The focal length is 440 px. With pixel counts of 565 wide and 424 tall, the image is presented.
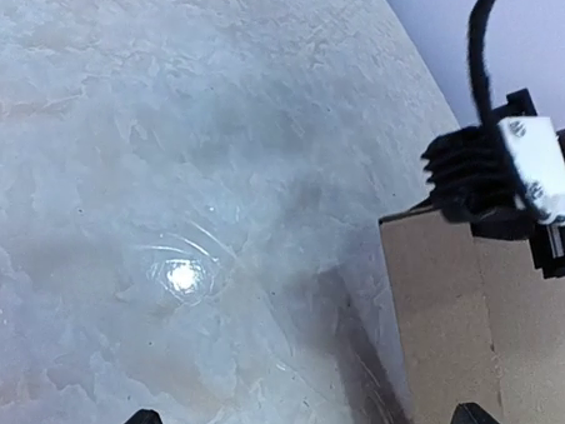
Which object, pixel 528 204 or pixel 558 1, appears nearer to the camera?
pixel 528 204

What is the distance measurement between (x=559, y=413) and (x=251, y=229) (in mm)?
254

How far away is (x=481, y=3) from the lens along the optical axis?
0.465 feet

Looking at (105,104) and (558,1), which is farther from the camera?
(558,1)

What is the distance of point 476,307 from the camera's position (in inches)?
9.42

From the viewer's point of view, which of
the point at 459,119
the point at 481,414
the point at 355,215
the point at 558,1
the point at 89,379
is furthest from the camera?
the point at 459,119

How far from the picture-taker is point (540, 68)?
596mm

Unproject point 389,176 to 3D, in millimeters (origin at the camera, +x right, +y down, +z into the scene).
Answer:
(104, -34, 421)

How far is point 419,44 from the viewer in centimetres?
74.1

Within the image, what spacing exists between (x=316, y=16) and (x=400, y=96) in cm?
14.5

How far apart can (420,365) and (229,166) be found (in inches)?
6.88

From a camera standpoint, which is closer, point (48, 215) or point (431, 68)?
point (48, 215)

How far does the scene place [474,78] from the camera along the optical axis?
14.1 centimetres

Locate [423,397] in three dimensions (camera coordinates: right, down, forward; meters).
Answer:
(0.083, 0.110, 0.238)

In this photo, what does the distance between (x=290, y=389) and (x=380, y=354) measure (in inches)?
3.61

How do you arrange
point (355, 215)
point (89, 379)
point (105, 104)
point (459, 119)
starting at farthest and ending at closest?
1. point (459, 119)
2. point (355, 215)
3. point (105, 104)
4. point (89, 379)

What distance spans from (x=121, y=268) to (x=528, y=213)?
188mm

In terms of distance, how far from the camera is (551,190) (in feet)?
0.498

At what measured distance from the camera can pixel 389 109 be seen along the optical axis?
1.612ft

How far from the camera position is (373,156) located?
417 mm

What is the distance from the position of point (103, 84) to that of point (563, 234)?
0.900 feet

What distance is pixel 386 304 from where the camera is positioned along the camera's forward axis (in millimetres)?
336

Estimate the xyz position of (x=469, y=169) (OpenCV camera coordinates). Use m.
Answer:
(0.070, -0.016, 0.154)
